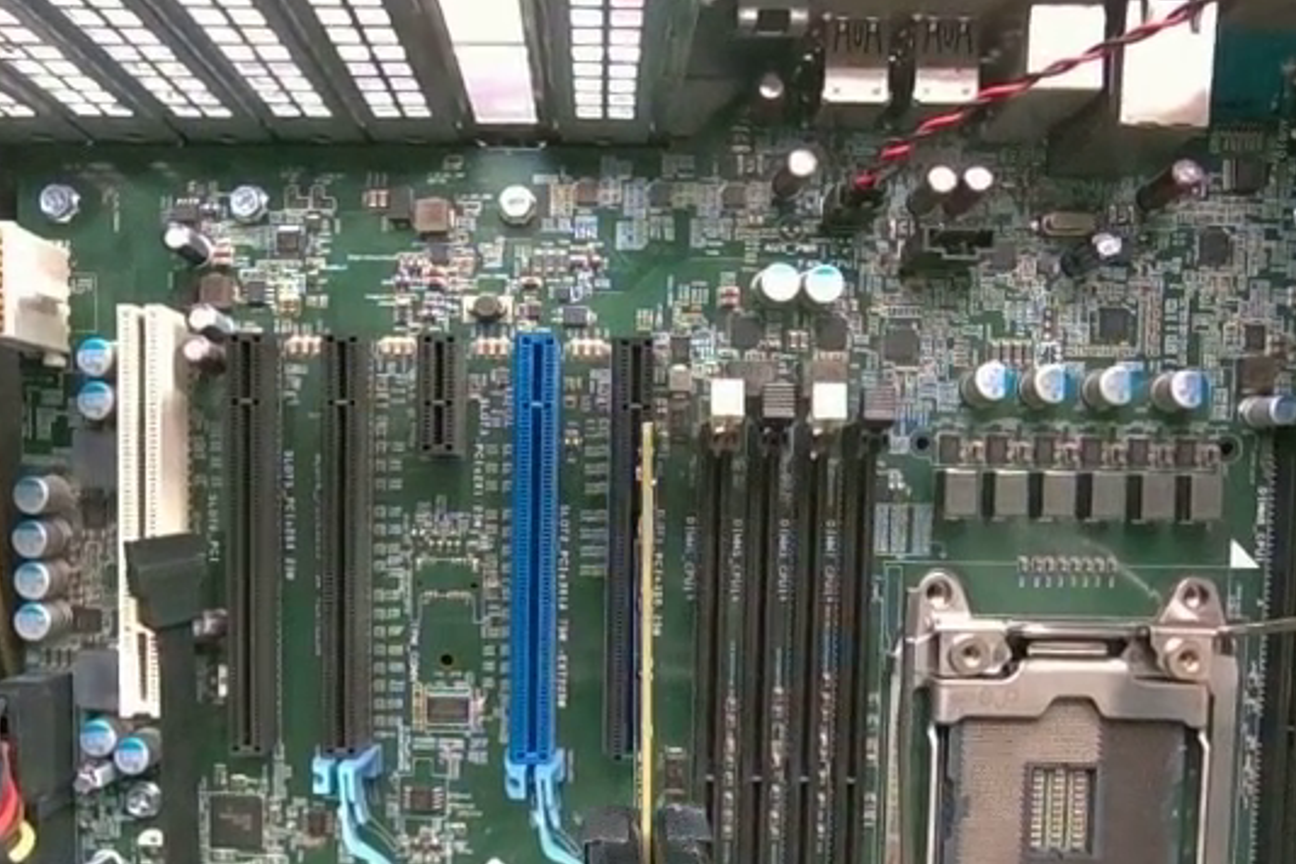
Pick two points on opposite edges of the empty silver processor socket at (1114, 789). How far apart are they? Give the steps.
Real size ≈ 6.8 cm
Edges: (930, 784), (1236, 793)
Apparent size = √((1236 − 930)² + (793 − 784)²) = 306 px
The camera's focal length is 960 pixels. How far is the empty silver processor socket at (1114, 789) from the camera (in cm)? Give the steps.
Depth = focal length × real size ÷ apparent size = 960 × 6.8 ÷ 306 = 21.3 cm
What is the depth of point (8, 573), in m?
0.21
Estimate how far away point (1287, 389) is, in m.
0.20
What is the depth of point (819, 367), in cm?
20.4
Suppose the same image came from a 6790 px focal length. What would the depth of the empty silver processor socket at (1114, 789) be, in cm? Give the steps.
Depth = focal length × real size ÷ apparent size = 6790 × 6.8 ÷ 306 = 150.9 cm
